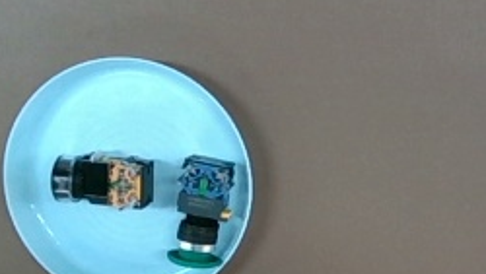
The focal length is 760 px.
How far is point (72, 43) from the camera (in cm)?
55.2
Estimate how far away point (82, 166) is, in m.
0.53
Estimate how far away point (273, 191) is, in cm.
56.3
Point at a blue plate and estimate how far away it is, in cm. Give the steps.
Pixel: (142, 109)
Edge pixels: (4, 181), (249, 181)
Size in pixels = 249 - 4 = 245 px
Actual size ≈ 18.1 cm
Depth = focal length × actual size / size in pixels = 760 × 18.1 / 245 = 56.1 cm
